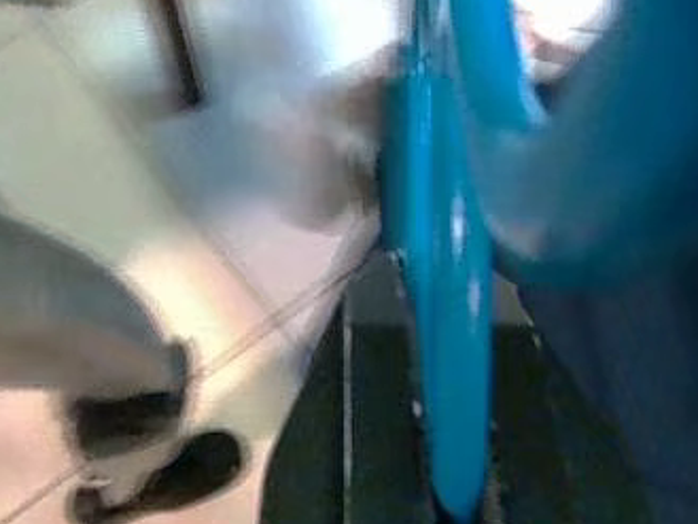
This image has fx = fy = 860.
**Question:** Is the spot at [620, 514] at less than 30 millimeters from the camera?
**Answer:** Nope

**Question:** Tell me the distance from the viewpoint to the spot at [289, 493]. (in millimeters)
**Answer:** 75 millimeters

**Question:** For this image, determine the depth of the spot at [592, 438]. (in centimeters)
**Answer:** 8 centimeters

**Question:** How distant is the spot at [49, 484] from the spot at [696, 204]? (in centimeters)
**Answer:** 105 centimeters

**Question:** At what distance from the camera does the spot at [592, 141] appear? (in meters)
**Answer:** 0.07 meters

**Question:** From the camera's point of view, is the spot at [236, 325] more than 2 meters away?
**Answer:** Nope

